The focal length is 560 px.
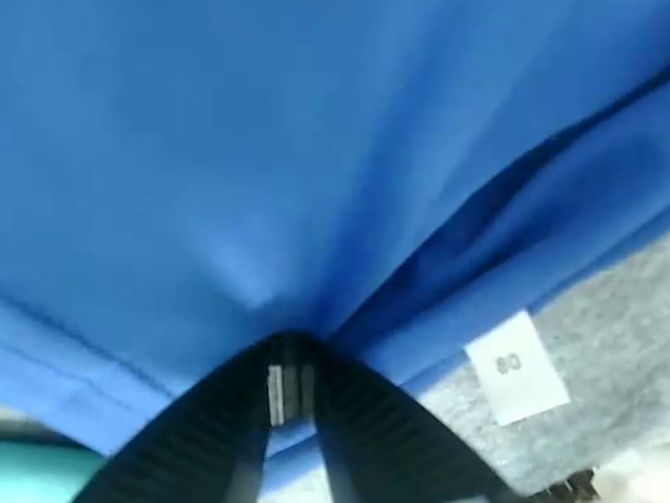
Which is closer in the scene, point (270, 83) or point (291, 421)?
point (270, 83)

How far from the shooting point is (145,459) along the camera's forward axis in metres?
0.090

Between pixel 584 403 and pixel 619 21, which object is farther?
pixel 584 403

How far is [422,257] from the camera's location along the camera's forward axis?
0.131 m

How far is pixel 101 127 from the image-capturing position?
0.088 meters

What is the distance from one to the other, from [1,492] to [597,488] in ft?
0.692

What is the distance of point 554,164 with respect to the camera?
121 millimetres

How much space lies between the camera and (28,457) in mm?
116

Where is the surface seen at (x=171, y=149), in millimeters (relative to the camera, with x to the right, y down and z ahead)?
(-27, -17, 94)

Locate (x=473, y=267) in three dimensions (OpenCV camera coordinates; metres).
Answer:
(0.032, 0.004, 0.130)

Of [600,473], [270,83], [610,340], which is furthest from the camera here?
[600,473]

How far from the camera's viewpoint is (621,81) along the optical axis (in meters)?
0.111

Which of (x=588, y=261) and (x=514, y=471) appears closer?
(x=588, y=261)

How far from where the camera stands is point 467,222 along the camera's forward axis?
12.6 centimetres

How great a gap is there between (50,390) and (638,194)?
0.129 m

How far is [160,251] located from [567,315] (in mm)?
105

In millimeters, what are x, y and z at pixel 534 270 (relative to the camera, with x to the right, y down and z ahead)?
(45, 4, 129)

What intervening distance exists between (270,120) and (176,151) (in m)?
0.017

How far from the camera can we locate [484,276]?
0.130 meters

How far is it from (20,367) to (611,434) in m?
0.192

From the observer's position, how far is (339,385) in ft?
0.370

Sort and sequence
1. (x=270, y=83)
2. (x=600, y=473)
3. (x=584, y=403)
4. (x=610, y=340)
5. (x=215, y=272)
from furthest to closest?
(x=600, y=473) > (x=584, y=403) > (x=610, y=340) > (x=215, y=272) > (x=270, y=83)
